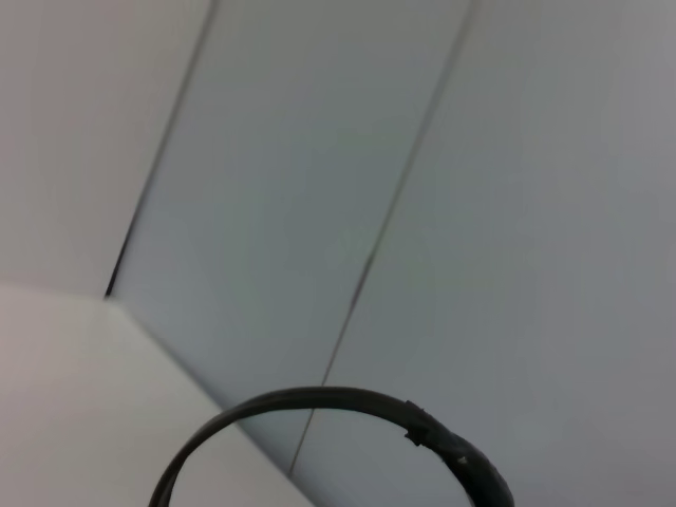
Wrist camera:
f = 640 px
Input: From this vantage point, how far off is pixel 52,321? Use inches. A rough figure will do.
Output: Approximately 27 in.
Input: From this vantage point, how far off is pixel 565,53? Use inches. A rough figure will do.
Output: Approximately 17 in.
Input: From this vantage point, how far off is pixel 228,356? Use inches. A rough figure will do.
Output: Approximately 26 in.
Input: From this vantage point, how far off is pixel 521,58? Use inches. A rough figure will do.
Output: Approximately 18 in.
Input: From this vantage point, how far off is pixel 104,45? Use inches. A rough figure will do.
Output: Approximately 28 in.
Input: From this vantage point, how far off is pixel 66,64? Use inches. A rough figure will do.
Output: Approximately 28 in.
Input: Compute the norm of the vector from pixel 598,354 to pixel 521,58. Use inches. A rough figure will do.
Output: I get 9 in.
